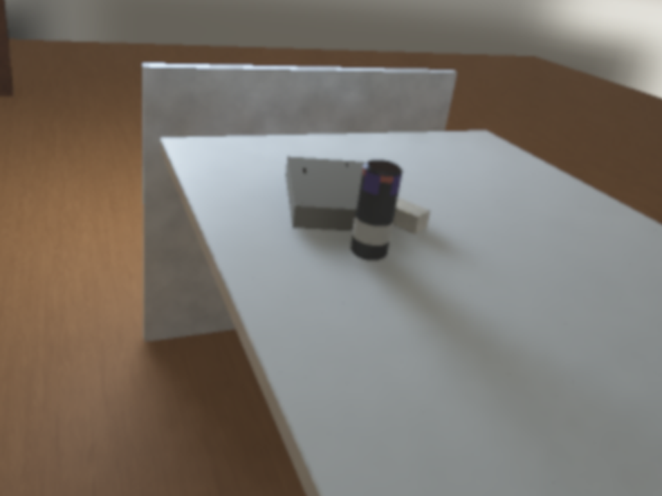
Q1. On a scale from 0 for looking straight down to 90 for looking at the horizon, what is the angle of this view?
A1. 61°.

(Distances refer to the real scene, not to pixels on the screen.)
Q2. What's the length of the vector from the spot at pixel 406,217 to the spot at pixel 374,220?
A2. 13 cm.

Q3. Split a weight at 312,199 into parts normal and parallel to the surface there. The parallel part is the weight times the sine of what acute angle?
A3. 2°.

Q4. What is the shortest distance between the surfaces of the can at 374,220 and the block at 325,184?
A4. 4 cm.

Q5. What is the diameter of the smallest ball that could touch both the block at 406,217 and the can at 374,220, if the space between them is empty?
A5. 8 cm.

